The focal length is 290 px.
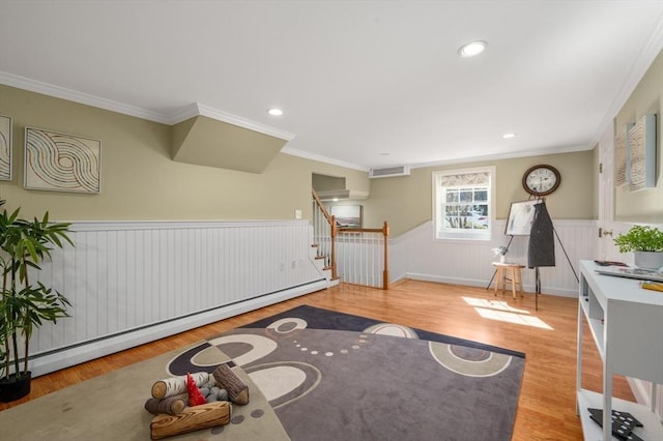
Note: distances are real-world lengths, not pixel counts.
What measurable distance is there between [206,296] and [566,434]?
3322 millimetres

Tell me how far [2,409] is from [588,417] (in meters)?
3.54

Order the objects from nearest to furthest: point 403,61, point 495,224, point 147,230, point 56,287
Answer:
point 403,61, point 56,287, point 147,230, point 495,224

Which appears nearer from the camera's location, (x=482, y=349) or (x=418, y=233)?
(x=482, y=349)

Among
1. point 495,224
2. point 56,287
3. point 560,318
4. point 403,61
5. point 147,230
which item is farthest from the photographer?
point 495,224

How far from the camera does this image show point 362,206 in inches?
266

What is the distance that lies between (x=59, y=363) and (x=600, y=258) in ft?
19.3

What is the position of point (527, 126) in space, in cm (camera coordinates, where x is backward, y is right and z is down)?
(-347, 233, -111)

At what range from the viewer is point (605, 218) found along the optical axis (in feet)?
11.2

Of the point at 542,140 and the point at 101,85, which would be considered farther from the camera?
the point at 542,140

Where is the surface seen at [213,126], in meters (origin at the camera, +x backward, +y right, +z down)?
(-3.05, -1.22, -0.98)

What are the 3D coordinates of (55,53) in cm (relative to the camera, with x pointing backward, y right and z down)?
(-193, -181, -110)

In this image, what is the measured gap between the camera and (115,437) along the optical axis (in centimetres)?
164

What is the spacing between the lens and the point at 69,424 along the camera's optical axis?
1737mm

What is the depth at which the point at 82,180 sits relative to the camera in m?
2.55

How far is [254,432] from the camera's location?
5.42 ft

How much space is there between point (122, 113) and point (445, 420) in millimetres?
3637

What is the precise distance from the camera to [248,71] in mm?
2176

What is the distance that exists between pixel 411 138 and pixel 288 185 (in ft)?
6.32

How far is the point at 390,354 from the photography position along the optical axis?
2.58 metres

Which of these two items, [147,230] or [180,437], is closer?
[180,437]

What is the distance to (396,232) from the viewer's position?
6.23m

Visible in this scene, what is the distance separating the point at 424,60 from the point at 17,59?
2771 mm
